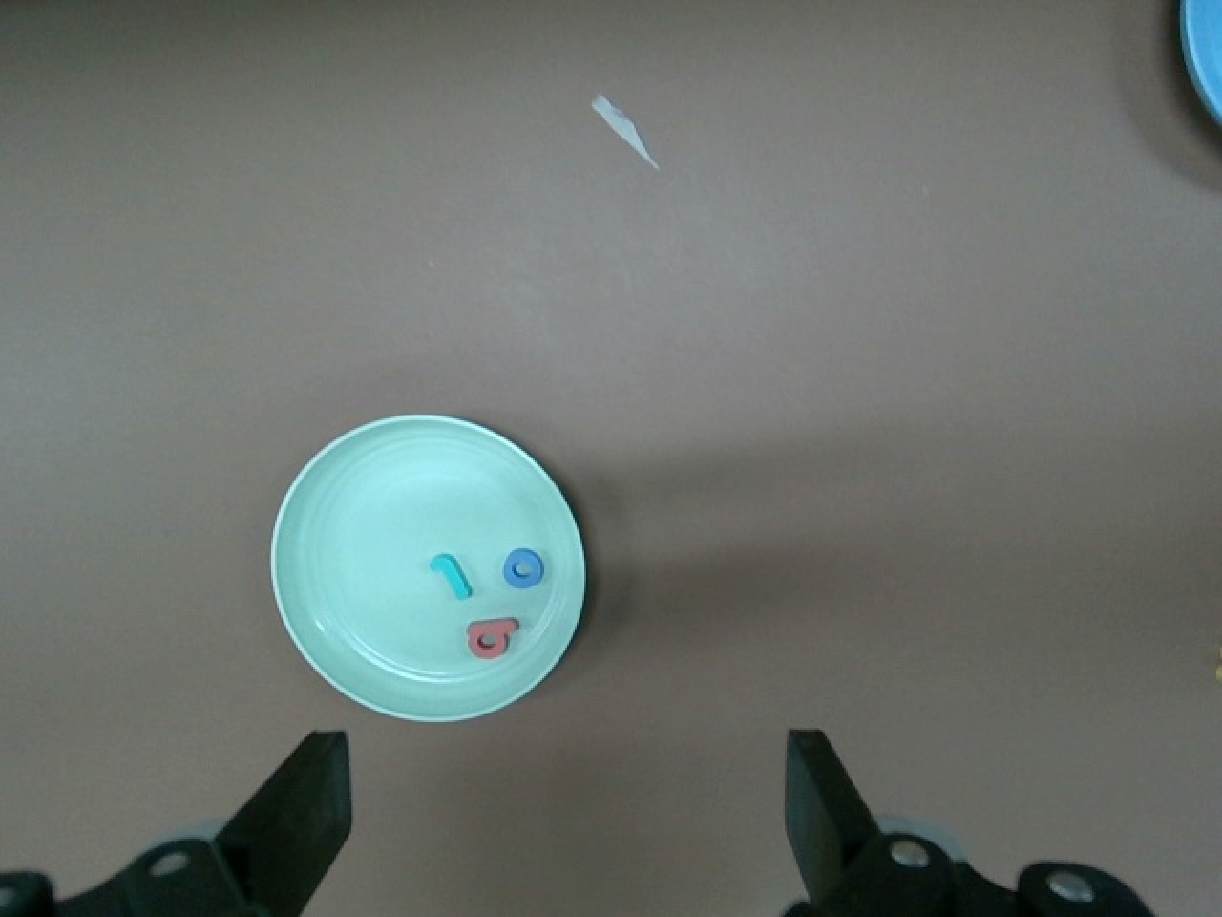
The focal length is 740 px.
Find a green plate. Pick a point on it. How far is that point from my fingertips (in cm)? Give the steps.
Where the fingertips would meet: pixel (570, 746), depth ≈ 16.4 cm
Green plate: pixel (430, 558), depth ≈ 48.2 cm
Forward = object depth − fingertip depth = 48.2 − 16.4 = 31.8 cm
Right of the fingertips ≈ -11.1 cm
Down from the fingertips ≈ -0.2 cm
Distance = √(forward² + right² + down²) = √(31.8² + (-11.1)² + (-0.2)²) = 33.7 cm
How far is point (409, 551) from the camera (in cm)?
48.2
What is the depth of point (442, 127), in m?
0.447
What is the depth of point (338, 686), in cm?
47.5
